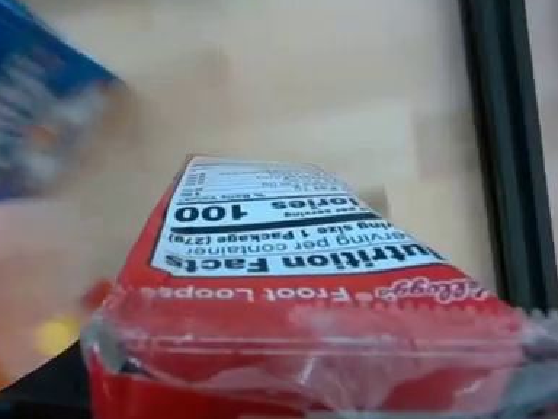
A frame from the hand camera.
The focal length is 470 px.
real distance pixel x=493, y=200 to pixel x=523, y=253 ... 0.030 m
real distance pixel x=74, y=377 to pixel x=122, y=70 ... 0.223 m
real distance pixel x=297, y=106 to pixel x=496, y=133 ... 0.097 m
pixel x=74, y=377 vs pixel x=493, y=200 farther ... pixel x=493, y=200
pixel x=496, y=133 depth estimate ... 0.245 m
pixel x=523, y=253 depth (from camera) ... 0.246 m
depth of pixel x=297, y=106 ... 0.254 m
